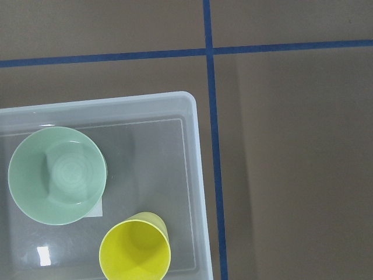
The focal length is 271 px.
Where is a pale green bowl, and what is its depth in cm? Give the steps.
Pixel: (57, 175)
Edge pixels: (22, 141), (91, 210)
Apparent size = √((91 − 22)² + (210 − 141)²) = 98 px
True size ≈ 12.6 cm
Distance from the camera = focal length × true size / apparent size = 271 × 12.6 / 98 = 34.8 cm
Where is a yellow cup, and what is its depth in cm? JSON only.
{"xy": [134, 252], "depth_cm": 35.6}
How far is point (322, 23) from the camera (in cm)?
38.8
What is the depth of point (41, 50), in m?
0.381
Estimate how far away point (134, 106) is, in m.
0.314
